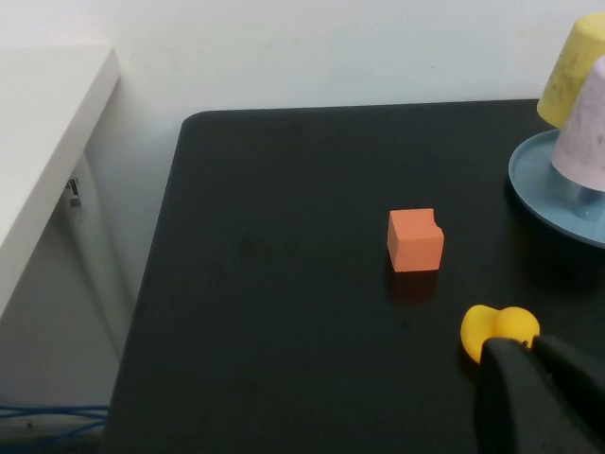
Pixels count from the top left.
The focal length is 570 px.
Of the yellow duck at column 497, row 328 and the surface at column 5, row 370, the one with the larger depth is the surface at column 5, row 370.
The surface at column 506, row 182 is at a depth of 55.3 cm.
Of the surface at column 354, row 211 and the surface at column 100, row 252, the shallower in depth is the surface at column 354, row 211.
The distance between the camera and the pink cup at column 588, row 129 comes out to 43.9 cm.
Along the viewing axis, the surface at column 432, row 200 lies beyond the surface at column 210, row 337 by 12.1 cm.
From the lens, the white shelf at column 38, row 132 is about 50.0 cm away.
